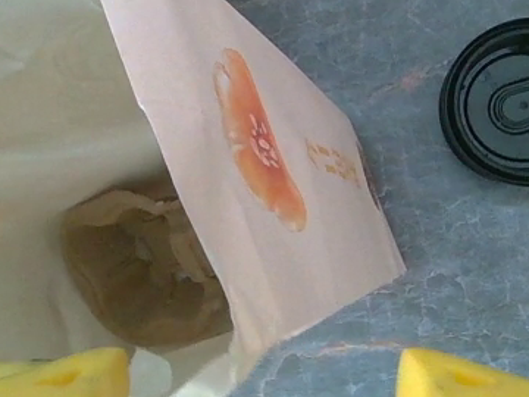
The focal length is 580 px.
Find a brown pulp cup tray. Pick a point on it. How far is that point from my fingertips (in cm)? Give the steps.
Where the fingertips would meet: pixel (263, 376), depth ~ 9.3 cm
Brown pulp cup tray: pixel (146, 268), depth ~ 39.6 cm
Forward = object depth - fingertip depth = 39.6 - 9.3 = 30.3 cm
Right of the fingertips ~ -8.0 cm
Down from the fingertips ~ 3.9 cm
Total distance = sqrt(forward**2 + right**2 + down**2) = sqrt(30.3**2 + (-8.0)**2 + 3.9**2) = 31.6 cm
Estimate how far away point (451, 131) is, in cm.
31.9
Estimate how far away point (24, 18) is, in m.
0.18
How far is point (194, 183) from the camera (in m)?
0.12
